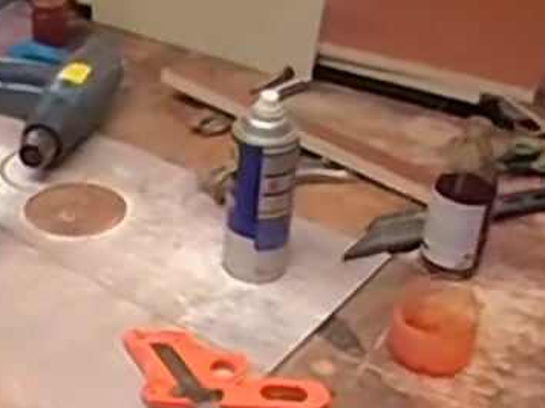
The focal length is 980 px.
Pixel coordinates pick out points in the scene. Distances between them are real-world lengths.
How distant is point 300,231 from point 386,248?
0.301ft

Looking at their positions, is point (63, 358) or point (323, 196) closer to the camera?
point (63, 358)

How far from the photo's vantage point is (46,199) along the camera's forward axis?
1093 mm

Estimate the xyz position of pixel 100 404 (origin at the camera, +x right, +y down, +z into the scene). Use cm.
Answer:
(-14.4, 16.9, 81.6)

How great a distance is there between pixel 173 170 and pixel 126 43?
16.57 inches

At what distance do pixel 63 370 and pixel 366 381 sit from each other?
269 millimetres

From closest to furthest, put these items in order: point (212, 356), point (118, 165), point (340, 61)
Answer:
point (212, 356) < point (118, 165) < point (340, 61)

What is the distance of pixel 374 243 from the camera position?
1.055 meters

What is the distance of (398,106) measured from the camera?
4.508 feet

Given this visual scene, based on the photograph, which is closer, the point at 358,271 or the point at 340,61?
the point at 358,271

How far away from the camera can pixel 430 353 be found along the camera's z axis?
0.907m

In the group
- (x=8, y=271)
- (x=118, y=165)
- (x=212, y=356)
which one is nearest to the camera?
(x=212, y=356)

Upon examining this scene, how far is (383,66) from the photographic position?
4.546 ft

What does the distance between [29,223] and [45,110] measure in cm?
17.1

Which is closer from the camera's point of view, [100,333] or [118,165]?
[100,333]

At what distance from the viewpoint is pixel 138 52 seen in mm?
1474

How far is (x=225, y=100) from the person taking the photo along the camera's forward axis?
1280mm

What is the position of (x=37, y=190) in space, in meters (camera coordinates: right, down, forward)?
(-0.270, -0.016, 1.116)

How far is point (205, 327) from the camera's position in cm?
92.0

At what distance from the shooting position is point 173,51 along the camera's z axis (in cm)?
152.5

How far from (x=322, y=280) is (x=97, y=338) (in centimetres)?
24.4

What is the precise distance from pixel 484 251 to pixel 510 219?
9.4cm

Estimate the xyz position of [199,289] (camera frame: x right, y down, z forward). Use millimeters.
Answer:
(-72, 85, 974)
